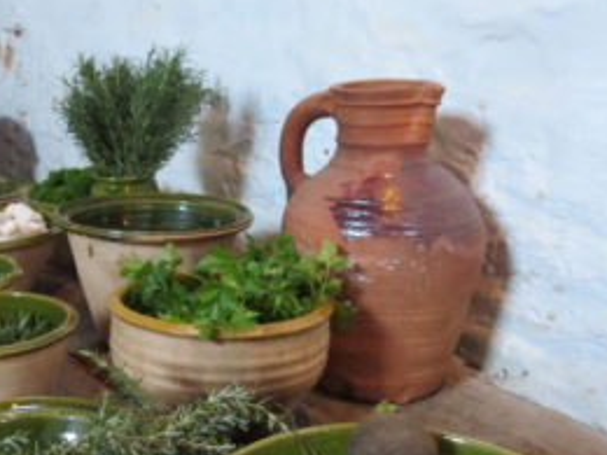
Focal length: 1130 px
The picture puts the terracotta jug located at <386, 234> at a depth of 117 cm.
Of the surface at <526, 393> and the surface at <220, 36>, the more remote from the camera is the surface at <220, 36>.
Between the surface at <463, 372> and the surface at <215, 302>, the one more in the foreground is the surface at <215, 302>.
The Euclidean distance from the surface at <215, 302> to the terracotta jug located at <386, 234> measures 20 cm.
